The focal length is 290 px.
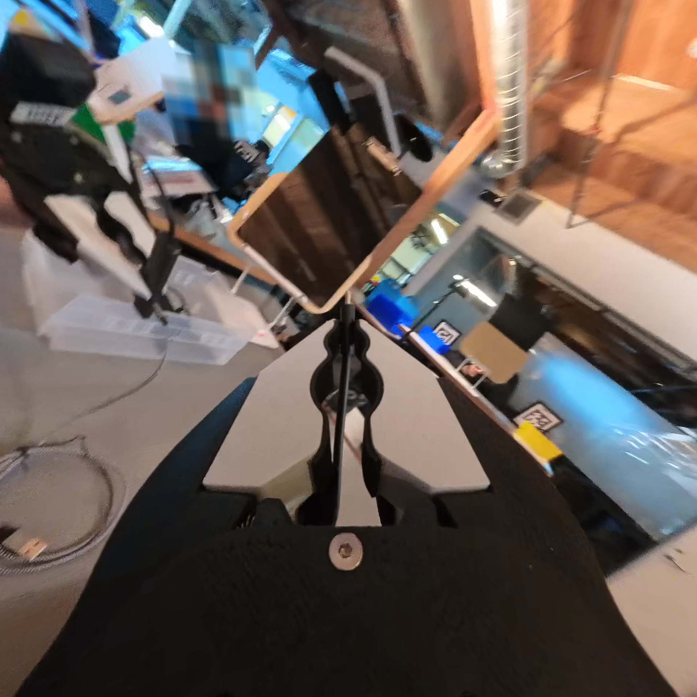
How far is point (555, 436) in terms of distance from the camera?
3.324 m

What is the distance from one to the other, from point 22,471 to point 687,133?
3697 mm

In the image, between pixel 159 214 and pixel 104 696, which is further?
pixel 159 214

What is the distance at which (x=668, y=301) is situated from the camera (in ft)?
9.786

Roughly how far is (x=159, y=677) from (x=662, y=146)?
353.7 cm

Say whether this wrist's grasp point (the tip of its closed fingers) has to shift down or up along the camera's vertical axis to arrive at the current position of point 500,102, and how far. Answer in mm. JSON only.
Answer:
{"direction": "up", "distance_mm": 1949}

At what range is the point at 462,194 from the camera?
13.847 ft

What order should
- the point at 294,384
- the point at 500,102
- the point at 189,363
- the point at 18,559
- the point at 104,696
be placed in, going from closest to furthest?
the point at 104,696
the point at 294,384
the point at 18,559
the point at 189,363
the point at 500,102

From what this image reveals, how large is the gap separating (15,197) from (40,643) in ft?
1.086

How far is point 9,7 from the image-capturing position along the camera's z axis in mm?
1188

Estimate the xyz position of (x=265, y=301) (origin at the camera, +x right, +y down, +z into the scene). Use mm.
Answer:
(-298, -168, 1055)

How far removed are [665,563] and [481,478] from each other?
4466mm

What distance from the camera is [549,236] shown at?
11.814ft

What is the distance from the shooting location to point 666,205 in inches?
117.67

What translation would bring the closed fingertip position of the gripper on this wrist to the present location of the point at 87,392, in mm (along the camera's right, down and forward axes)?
(-326, 68, 212)

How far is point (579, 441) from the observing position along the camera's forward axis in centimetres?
322.6

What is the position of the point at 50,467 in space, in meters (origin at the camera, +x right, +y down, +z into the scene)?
(-0.291, 0.116, 0.285)

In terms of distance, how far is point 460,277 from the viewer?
73.61 inches

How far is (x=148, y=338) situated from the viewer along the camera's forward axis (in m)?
0.443

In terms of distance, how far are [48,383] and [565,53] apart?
407.0 centimetres

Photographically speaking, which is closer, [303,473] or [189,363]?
[303,473]

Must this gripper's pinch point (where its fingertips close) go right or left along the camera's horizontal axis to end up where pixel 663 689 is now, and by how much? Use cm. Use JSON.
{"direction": "right", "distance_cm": 4.3}

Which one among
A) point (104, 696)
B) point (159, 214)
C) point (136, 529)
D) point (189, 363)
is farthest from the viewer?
point (159, 214)

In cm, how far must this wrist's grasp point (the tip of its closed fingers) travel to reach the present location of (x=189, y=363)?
48.4

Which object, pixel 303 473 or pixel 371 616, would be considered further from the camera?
pixel 303 473

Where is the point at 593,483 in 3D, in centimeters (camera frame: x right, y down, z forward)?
(261.0, 144.1, 311.7)

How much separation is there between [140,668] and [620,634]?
69mm
